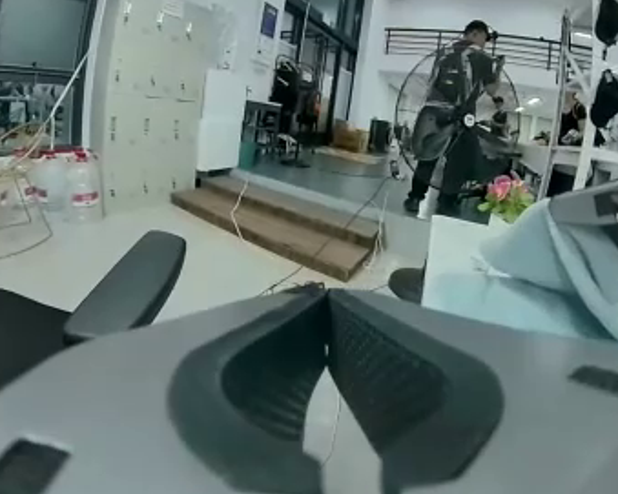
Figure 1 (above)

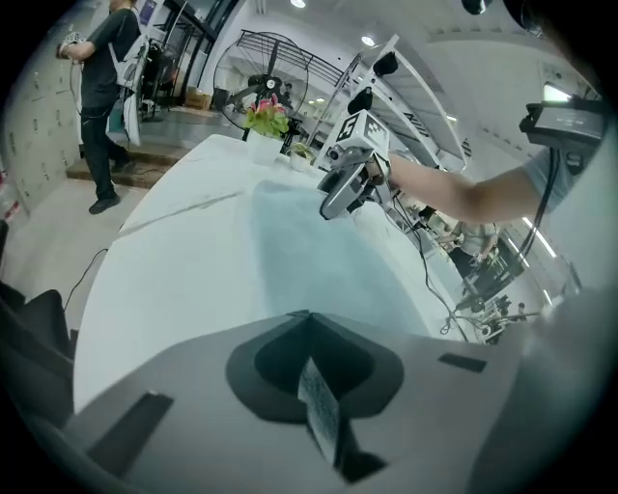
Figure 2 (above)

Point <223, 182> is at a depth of 20 centimetres.
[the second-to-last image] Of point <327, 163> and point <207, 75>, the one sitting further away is point <327, 163>.
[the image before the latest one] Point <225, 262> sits 177 centimetres from the camera.
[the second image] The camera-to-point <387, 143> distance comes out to 20 centimetres.
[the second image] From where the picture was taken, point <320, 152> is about 113 centimetres away.
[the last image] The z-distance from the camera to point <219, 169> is 22 centimetres.
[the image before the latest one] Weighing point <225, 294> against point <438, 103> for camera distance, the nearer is point <438, 103>.
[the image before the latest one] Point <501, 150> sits 123 centimetres from the camera.
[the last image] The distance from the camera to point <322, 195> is 24 centimetres.
